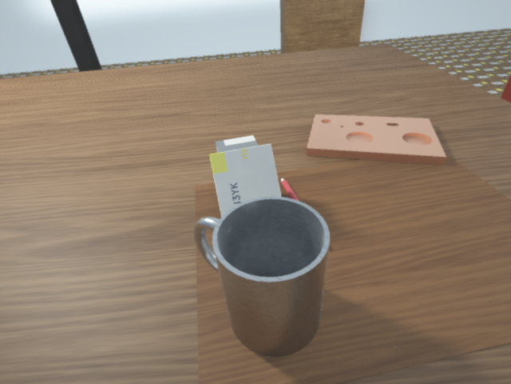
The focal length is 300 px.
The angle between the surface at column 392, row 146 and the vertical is 90 degrees.
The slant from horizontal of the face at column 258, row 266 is 90 degrees.
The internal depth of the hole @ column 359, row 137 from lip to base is 4 mm.
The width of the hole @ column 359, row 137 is 39 mm.
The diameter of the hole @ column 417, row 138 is 39 mm.
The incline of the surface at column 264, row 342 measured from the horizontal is 90 degrees.
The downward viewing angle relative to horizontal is 37 degrees.
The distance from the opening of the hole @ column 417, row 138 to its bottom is 6 mm.
